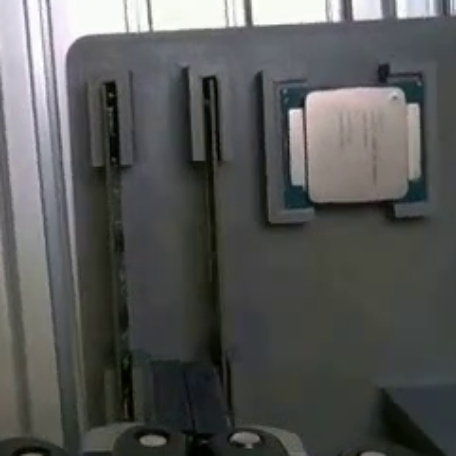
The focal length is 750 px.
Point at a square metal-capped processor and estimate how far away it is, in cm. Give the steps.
Pixel: (358, 140)
Endpoints: (355, 87), (360, 201)
Size in the image = √((360 - 355)² + (201 - 87)²) = 114 px
Actual size ≈ 4.2 cm
Depth = focal length · actual size / size in the image = 750 · 4.2 / 114 = 27.6 cm
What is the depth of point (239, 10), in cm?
29.4
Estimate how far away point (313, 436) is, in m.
0.29
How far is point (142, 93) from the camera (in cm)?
28.9
